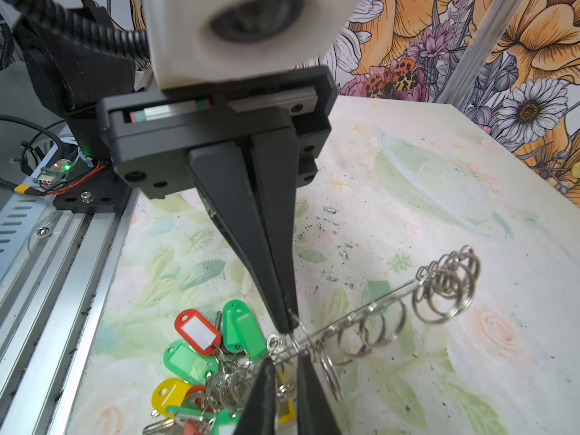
Were the yellow tag @ (170, 392) dragged directly away from the gripper, would it drift right or left in this view? -> Left.
If someone said the camera shows the yellow tag @ (170, 392) on the gripper's left, would you agree or disagree? -> Agree.
Would it be wrong to say the green tag @ (192, 366) is in the left half of the picture? -> No.
